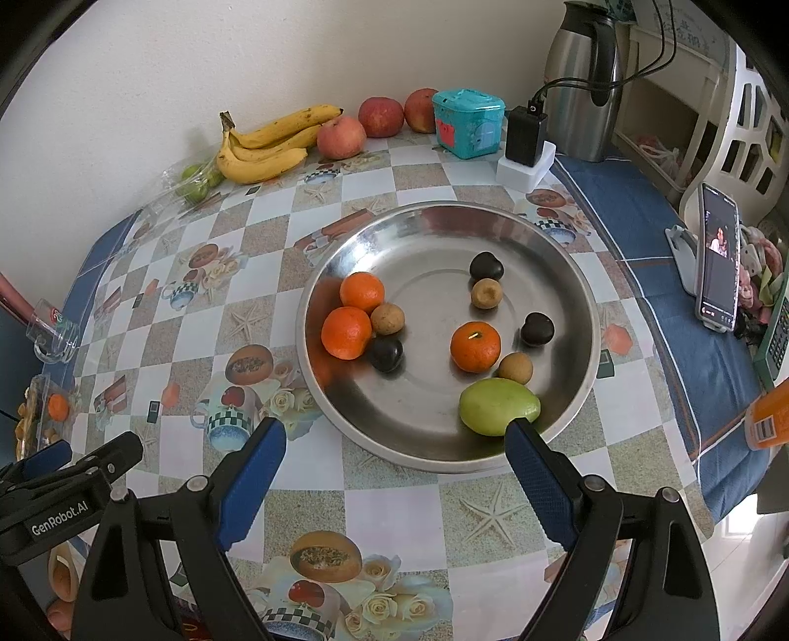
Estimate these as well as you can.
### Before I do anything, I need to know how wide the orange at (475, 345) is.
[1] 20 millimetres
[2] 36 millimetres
2

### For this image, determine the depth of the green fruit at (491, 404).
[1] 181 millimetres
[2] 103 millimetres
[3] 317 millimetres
1

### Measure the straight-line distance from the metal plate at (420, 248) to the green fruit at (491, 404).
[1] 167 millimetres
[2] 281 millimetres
1

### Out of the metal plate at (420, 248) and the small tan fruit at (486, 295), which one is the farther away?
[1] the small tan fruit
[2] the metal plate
2

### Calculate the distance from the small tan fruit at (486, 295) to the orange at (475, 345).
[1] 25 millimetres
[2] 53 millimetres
2

